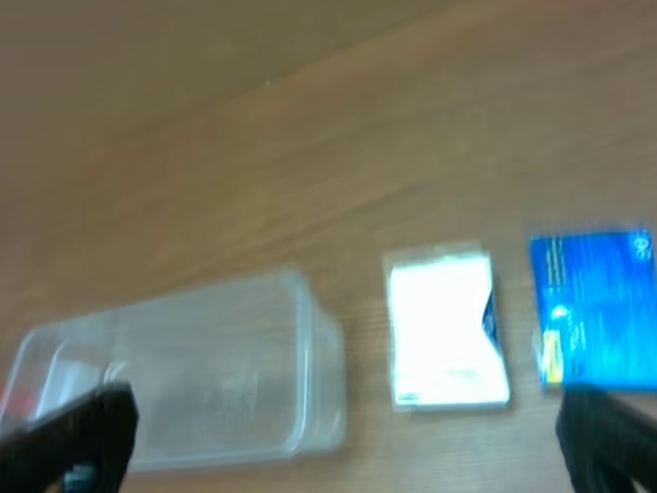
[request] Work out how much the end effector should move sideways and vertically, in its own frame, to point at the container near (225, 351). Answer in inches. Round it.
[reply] Shift 5 in to the left and 8 in down.
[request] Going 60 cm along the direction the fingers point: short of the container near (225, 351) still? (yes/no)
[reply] No.
